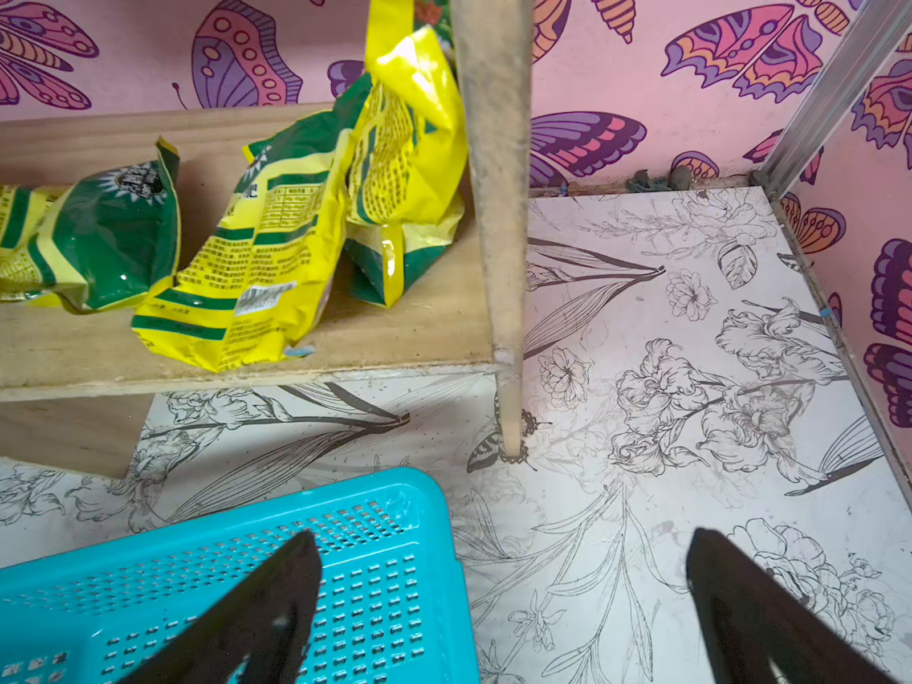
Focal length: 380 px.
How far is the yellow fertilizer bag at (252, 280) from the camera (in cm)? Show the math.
Actual size ≈ 12.0 cm
Edges: (196, 365), (352, 131)
Apparent size = √((352 - 196)² + (365 - 131)²) = 281 px
Distance = focal length · actual size / apparent size = 380 · 12.0 / 281 = 16.2 cm
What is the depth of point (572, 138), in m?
0.50
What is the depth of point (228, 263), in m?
0.18
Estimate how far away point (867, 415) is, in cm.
38.0
